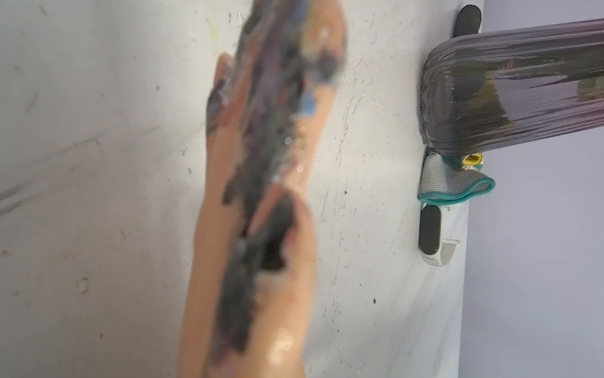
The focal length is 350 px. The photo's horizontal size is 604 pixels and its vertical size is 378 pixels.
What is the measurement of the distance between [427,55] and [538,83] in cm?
9.3

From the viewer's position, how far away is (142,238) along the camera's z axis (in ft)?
0.335

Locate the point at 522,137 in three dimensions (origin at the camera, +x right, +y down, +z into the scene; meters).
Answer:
(0.190, -0.040, 0.365)

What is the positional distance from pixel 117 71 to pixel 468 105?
0.332 meters

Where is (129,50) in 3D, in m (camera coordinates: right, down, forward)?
(-0.051, -0.038, 0.099)

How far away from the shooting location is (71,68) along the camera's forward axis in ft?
0.275

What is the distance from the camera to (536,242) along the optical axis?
64.2cm

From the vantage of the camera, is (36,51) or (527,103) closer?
(36,51)

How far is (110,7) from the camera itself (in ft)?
0.307

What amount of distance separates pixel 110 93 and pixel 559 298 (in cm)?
71.9

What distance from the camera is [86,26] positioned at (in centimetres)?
8.7

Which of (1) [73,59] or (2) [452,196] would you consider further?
(2) [452,196]

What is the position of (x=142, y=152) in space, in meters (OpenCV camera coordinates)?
(-0.050, -0.011, 0.102)

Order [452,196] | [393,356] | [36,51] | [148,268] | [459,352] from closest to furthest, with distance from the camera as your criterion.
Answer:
1. [36,51]
2. [148,268]
3. [393,356]
4. [452,196]
5. [459,352]

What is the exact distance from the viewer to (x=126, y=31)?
9.8 centimetres

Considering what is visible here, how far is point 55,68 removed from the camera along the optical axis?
0.080m

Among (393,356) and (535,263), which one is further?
(535,263)

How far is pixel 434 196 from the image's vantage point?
37.3 cm

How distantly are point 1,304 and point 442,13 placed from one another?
1.515 feet

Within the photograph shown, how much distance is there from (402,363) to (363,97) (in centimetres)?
24.3

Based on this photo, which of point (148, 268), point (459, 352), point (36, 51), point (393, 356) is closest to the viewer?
point (36, 51)

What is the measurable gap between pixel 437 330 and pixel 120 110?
48.0cm

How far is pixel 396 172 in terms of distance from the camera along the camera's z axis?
12.53 inches
